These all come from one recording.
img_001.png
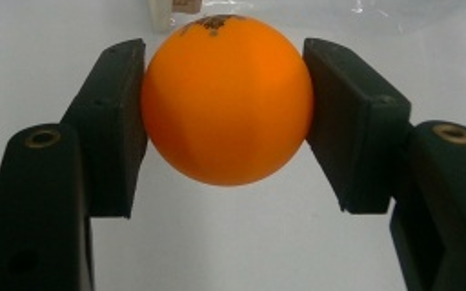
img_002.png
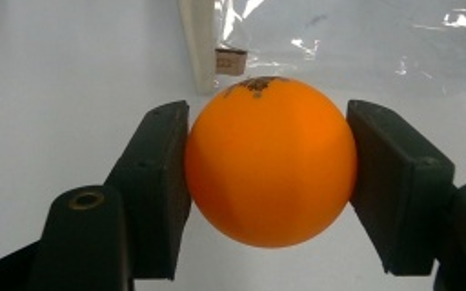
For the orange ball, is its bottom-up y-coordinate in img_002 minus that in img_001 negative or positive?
Negative.
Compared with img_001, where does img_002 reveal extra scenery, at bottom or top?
Top.
